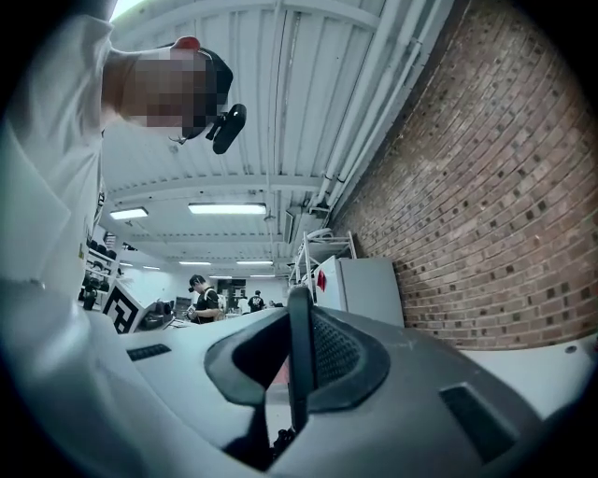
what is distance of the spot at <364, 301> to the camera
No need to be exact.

88 centimetres

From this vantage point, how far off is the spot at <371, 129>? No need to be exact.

103 centimetres

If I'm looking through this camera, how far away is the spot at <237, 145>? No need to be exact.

145 centimetres

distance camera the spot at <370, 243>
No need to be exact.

146 centimetres

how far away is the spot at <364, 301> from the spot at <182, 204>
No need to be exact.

323 centimetres

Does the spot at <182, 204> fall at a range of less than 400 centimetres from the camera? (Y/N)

Y

